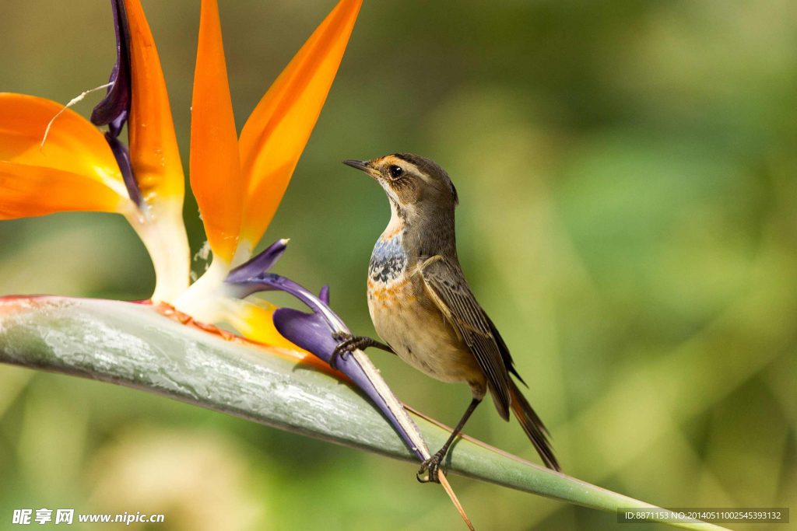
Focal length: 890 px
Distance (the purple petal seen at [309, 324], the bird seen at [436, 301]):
0.050 m
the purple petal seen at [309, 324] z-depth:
0.294 m
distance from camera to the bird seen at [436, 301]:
0.319 m
